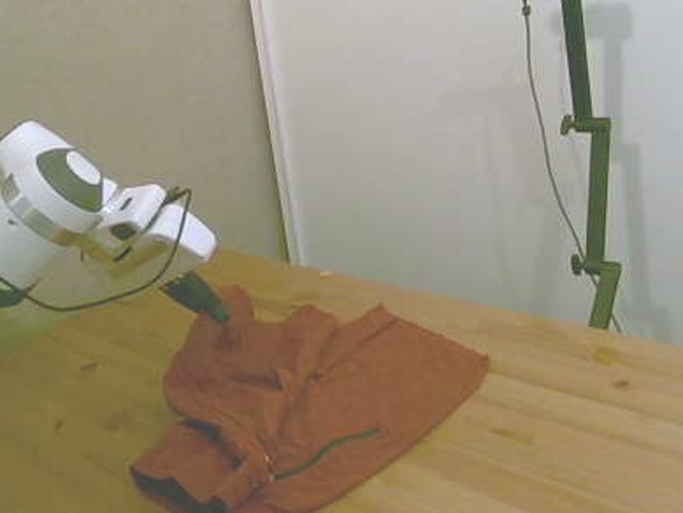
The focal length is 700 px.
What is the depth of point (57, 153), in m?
0.73
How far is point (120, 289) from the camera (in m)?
0.91
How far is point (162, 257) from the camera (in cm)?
83.2
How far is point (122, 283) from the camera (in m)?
0.90
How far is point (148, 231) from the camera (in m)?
0.79
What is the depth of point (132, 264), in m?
0.87
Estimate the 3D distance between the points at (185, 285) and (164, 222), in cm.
11.3
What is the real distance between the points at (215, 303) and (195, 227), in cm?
13.4
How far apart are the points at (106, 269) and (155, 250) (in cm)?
10.6
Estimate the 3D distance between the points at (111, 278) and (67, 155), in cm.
22.6
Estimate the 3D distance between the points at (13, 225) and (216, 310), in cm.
29.4
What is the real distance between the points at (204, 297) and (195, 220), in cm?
12.4
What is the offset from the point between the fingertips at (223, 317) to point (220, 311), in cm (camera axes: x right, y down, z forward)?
-0.3, -1.0, -1.3
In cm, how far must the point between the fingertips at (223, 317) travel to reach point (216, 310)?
2.2
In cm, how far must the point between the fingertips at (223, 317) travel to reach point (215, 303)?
2.8
